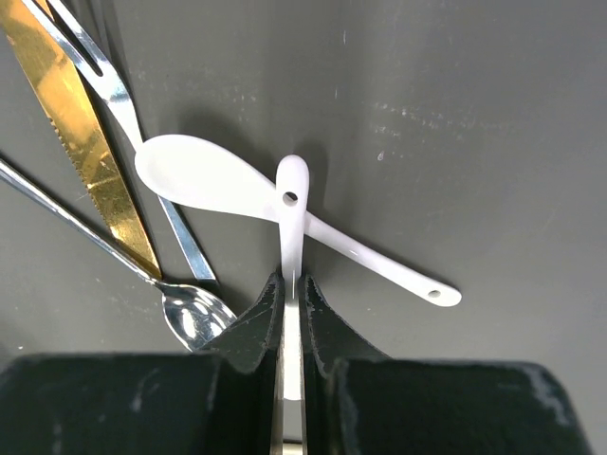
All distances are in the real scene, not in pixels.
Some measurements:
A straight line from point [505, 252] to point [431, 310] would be 4 centimetres long.
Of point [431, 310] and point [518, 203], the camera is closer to point [518, 203].
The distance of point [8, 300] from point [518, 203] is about 22 centimetres.
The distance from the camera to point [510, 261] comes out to 14 centimetres.
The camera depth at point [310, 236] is 13 centimetres.
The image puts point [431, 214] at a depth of 13 centimetres.
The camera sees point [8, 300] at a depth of 17 centimetres.
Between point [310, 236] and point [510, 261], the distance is 8 centimetres.
